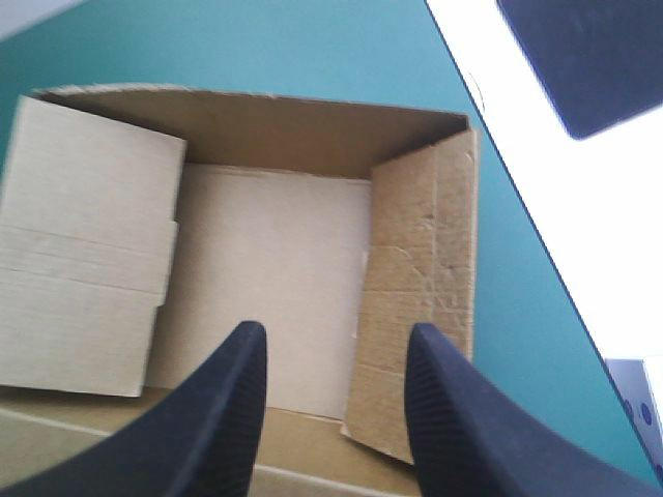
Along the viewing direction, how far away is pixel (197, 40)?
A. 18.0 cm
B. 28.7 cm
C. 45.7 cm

C

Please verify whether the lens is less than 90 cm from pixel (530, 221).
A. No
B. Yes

B

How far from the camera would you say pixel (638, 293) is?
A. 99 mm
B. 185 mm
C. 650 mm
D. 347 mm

D

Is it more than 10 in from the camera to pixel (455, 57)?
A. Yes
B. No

A

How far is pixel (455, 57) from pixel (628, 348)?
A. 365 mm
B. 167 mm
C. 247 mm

C

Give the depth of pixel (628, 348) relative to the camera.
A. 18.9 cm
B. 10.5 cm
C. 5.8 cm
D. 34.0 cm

D

